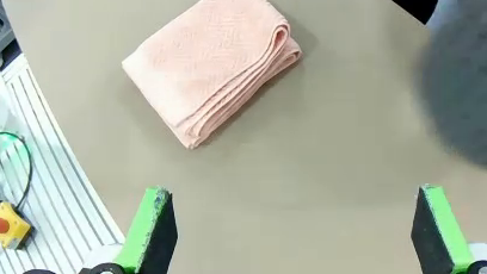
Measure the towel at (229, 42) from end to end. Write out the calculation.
Actual size: about 24.7 cm
Edge pixels: (154, 108), (272, 6)
Apparent size = sqrt((272 - 154)^2 + (108 - 6)^2) = 156 px
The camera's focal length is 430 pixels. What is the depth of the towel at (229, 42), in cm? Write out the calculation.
Distance = focal length * actual size / apparent size = 430 * 24.7 / 156 = 68.1 cm
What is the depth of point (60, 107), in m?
0.74
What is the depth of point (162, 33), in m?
0.70
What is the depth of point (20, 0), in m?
0.90
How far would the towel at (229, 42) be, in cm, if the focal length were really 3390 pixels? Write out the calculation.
Distance = focal length * actual size / apparent size = 3390 * 24.7 / 156 = 536.8 cm
